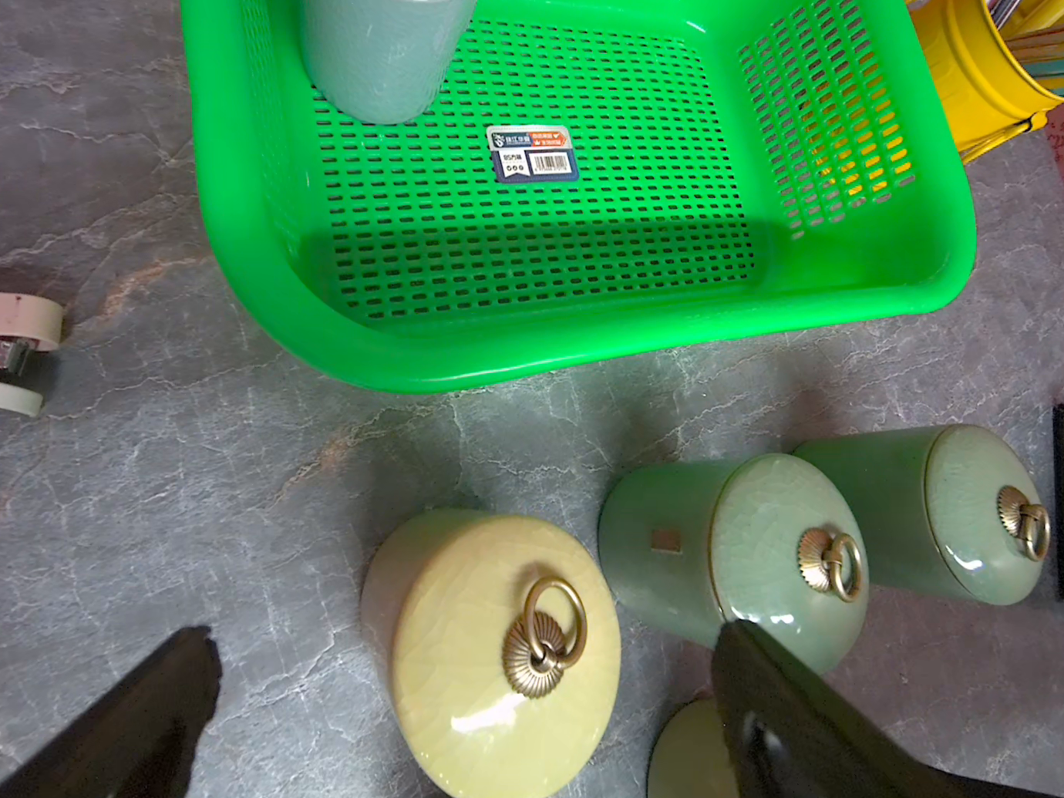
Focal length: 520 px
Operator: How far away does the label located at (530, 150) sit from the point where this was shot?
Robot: About 0.308 m from the camera.
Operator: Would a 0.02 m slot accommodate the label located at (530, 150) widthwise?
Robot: no
